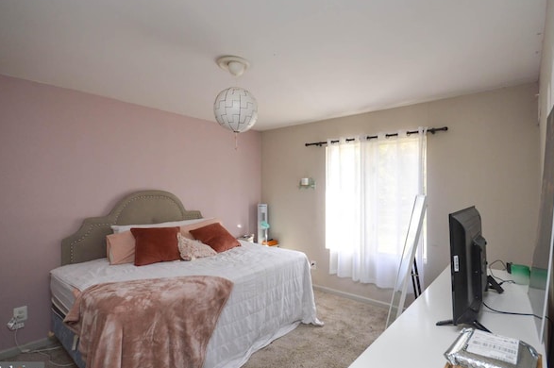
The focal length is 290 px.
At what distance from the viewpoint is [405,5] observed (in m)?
1.57

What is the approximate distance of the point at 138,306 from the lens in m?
1.88

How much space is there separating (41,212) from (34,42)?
1565 mm

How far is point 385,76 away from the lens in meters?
2.56

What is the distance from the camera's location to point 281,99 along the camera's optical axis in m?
3.20

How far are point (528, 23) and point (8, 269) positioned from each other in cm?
437

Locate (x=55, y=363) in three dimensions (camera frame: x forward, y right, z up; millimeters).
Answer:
(2429, -1848, -1498)

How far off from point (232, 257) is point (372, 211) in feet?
5.82

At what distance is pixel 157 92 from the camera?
3.02m

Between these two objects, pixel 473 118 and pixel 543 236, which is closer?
pixel 543 236

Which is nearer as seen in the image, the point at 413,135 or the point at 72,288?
the point at 72,288

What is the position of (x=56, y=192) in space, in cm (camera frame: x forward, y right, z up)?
(285, -216, -8)

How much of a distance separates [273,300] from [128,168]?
2209mm

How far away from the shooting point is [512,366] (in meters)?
0.81

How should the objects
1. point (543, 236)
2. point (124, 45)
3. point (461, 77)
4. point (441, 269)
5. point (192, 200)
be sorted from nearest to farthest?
point (543, 236), point (124, 45), point (461, 77), point (441, 269), point (192, 200)

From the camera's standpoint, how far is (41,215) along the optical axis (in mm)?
2768

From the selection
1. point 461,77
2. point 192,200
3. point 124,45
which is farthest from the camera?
point 192,200

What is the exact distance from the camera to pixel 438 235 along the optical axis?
3150 millimetres

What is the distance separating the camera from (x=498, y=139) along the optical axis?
2.79 m

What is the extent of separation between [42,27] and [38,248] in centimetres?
200

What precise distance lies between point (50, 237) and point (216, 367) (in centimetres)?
203

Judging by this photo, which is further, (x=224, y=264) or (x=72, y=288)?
(x=224, y=264)

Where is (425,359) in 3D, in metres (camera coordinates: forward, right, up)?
(1.03, 0.53, -0.63)
